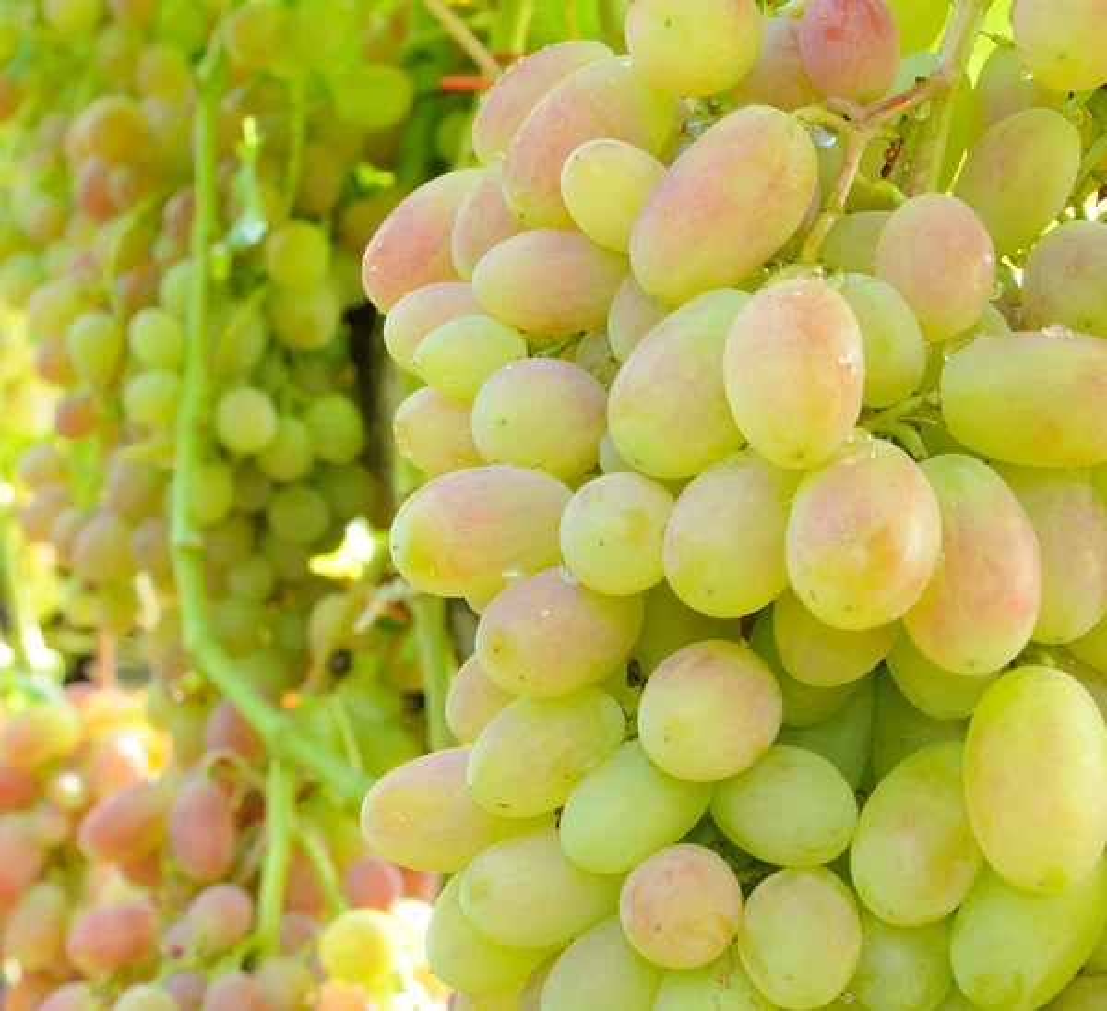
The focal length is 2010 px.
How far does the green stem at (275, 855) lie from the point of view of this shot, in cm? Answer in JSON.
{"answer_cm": 51.7}
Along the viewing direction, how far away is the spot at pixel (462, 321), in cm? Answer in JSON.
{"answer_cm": 33.2}
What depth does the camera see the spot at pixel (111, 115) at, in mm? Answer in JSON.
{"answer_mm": 594}
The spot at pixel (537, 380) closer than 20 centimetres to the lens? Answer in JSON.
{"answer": false}
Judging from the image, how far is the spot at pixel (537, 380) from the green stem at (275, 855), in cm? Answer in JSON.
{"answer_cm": 23.7}
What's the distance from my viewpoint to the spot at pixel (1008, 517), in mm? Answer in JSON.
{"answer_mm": 292}
